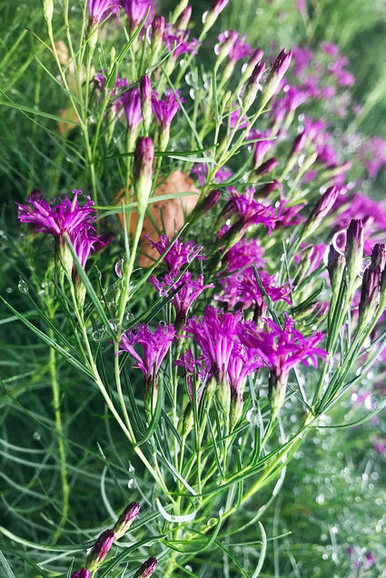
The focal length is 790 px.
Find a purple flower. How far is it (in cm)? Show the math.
Location: (64, 222)
Opposite edges: (17, 203), (105, 244)
Size in pixels = √((105 − 17)² + (244 − 203)²) = 97 px
Real size ≈ 2.0 cm
Depth = focal length × real size / size in pixels = 790 × 2.0 / 97 = 16.3 cm
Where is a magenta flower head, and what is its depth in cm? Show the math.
Location: (149, 354)
Opposite edges: (147, 325), (150, 413)
Size in pixels = √((150 − 147)² + (413 − 325)²) = 88 px
Real size ≈ 1.8 cm
Depth = focal length × real size / size in pixels = 790 × 1.8 / 88 = 16.2 cm
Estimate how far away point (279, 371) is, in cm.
15.5
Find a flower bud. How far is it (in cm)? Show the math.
Location: (143, 171)
Opposite edges: (141, 214), (144, 136)
Size in pixels = √((144 − 141)² + (214 − 136)²) = 78 px
Real size ≈ 1.5 cm
Depth = focal length × real size / size in pixels = 790 × 1.5 / 78 = 15.2 cm
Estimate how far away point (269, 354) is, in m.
0.149
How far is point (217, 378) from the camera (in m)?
0.158
